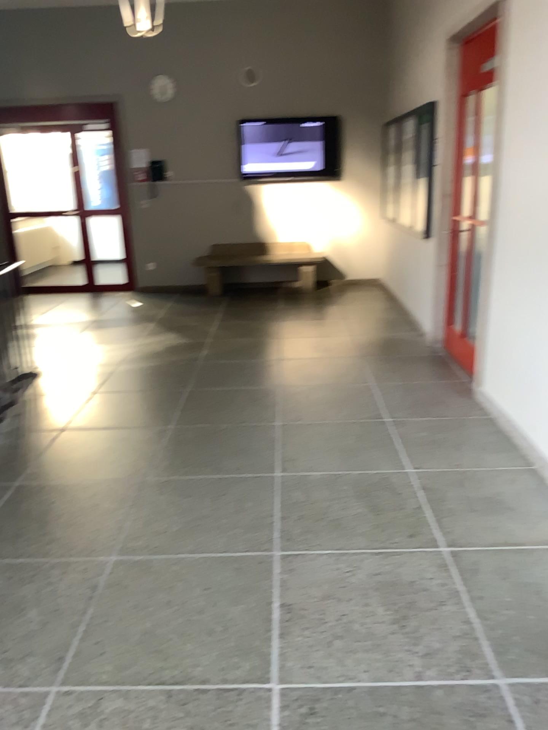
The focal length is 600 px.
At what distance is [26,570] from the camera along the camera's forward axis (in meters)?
2.46

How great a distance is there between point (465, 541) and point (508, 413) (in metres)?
1.25

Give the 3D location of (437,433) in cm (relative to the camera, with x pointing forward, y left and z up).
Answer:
(356, -95, -42)

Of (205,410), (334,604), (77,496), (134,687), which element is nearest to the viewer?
(134,687)

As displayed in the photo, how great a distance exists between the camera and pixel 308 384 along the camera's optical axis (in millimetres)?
4398

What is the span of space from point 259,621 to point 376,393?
232 cm

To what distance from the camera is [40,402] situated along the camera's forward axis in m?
4.28

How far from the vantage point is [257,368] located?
478 centimetres

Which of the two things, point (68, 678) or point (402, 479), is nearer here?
point (68, 678)

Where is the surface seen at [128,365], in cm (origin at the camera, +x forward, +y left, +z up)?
(497, 120, -2)

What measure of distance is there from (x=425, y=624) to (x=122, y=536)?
1325 mm

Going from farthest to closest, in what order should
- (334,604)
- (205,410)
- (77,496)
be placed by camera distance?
(205,410) → (77,496) → (334,604)

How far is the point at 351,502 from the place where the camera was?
2861mm

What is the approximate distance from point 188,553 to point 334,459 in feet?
3.48

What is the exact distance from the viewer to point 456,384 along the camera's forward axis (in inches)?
172

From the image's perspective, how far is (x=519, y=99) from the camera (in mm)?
3273

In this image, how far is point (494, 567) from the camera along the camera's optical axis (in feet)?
7.72

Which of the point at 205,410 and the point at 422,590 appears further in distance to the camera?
the point at 205,410

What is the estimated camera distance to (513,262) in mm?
3408

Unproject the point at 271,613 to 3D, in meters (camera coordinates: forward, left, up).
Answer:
(2.16, 0.01, -0.90)

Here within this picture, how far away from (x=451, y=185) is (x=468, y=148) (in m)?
0.36

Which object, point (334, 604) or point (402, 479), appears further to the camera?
point (402, 479)

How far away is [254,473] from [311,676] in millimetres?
1361
